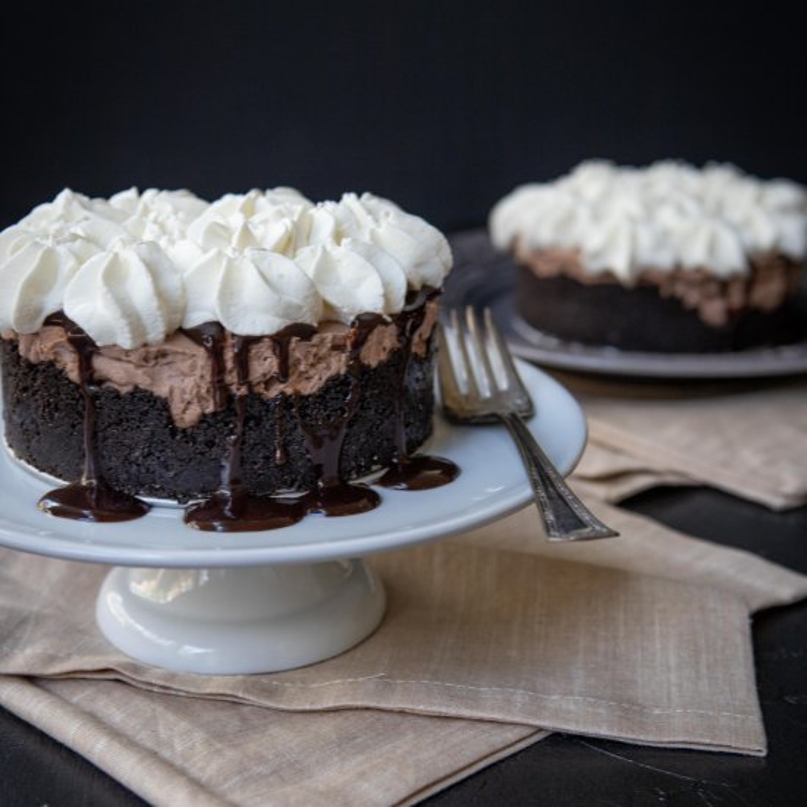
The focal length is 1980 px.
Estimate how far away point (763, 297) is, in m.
0.894
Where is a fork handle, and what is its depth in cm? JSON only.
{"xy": [553, 490], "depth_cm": 59.0}
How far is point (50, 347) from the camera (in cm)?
58.8
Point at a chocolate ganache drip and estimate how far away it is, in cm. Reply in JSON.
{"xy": [91, 479], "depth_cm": 59.5}
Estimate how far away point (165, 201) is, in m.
0.655
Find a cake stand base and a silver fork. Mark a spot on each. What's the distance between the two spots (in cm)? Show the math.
Cake stand base: pixel (239, 614), depth ≈ 61.9 cm
Silver fork: pixel (506, 404), depth ≈ 66.8 cm
Gap in the image plane ≈ 10.8 cm
Depth gap = 66.8 - 61.9 = 4.9 cm
Straight-line distance = sqrt(gap in the image plane^2 + depth gap^2) = sqrt(10.8^2 + 4.9^2) = 11.9 cm
